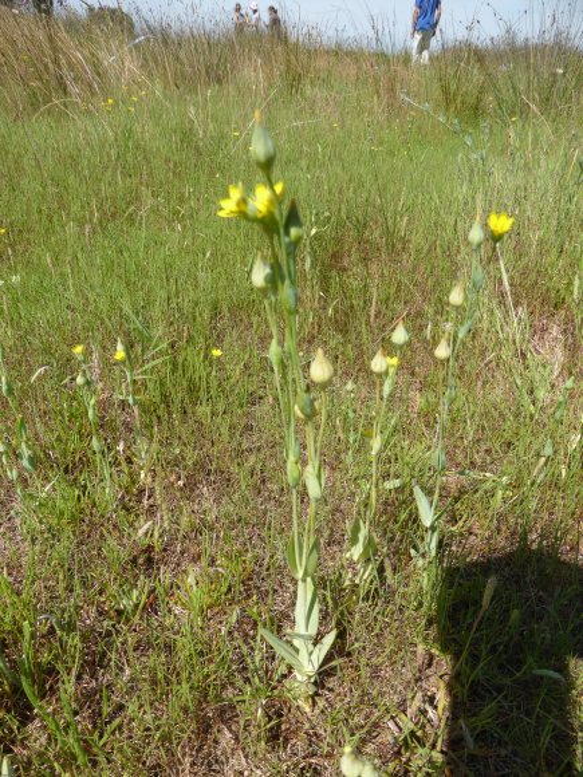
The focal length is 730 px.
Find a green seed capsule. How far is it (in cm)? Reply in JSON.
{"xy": [262, 145], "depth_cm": 24.3}
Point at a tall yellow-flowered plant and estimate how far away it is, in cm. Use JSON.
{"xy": [291, 402], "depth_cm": 28.5}
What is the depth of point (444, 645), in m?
0.365
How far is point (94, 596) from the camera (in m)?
0.387
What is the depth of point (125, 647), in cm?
36.7
